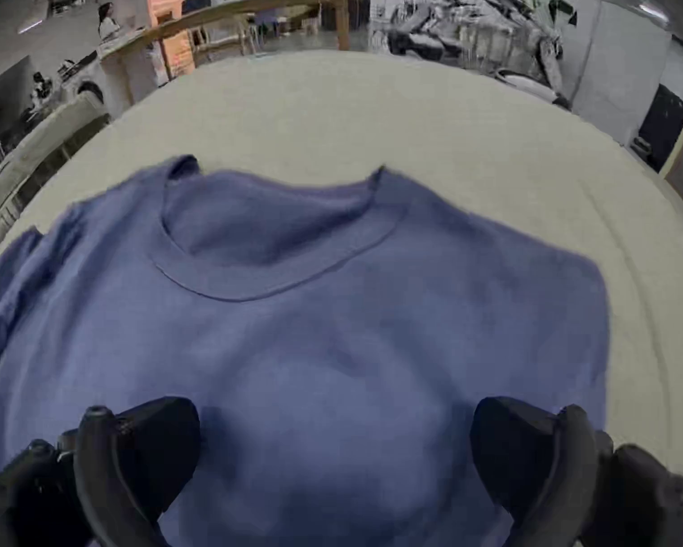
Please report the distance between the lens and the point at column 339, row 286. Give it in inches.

6.3 inches from the camera.

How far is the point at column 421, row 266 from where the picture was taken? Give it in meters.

The depth is 0.147 meters.

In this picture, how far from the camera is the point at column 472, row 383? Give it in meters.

Roughly 0.127 meters from the viewpoint.

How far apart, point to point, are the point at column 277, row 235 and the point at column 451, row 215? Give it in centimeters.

Close to 11.3 centimeters.

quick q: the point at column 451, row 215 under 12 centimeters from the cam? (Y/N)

N

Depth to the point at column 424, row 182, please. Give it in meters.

The camera is 0.195 meters from the point at column 424, row 182.

